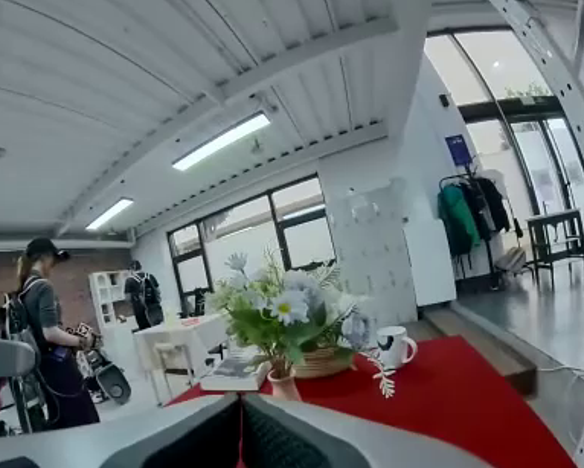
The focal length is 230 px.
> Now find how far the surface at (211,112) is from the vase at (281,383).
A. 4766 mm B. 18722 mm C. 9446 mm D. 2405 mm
D
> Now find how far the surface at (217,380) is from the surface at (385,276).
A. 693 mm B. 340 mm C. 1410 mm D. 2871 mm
D
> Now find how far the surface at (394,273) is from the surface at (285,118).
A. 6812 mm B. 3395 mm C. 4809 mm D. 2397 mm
D
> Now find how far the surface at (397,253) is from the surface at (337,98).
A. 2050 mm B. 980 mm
A
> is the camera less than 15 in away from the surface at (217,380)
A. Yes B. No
B
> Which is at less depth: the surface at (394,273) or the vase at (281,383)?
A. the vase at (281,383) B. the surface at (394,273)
A
